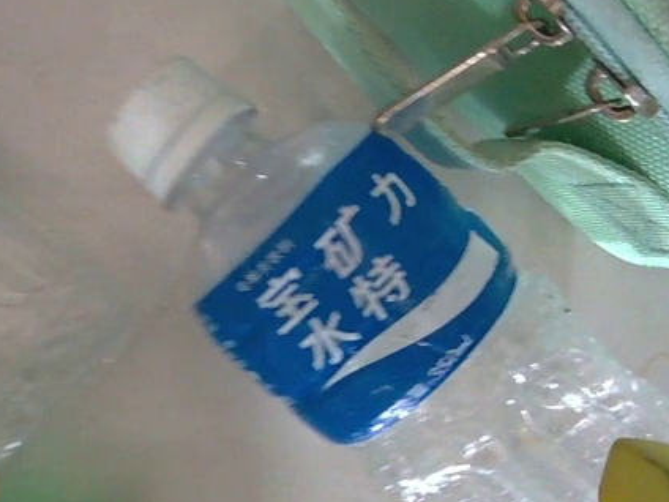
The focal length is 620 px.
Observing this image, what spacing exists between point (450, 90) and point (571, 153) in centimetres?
3.1

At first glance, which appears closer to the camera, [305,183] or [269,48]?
[305,183]

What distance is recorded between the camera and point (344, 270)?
120mm

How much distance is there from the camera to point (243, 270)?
12.2 cm

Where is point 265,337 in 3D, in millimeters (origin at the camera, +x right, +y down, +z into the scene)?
(-14, 17, 125)

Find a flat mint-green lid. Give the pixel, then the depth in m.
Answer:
(609, 24), 0.098 m

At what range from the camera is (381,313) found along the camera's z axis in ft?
0.396

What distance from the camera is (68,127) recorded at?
16.8 centimetres

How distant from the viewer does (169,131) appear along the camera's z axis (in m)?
0.132

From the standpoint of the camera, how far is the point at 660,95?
0.333 feet

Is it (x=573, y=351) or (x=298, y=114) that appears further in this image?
(x=298, y=114)

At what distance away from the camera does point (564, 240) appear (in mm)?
190

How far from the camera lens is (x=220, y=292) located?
12.6cm

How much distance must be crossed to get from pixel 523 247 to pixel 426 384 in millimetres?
80

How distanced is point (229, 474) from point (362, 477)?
0.130 feet

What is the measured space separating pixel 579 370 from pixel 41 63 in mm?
157

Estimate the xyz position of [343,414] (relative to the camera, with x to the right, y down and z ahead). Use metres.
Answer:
(0.002, 0.034, 0.129)

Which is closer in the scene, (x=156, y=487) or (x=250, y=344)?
(x=250, y=344)
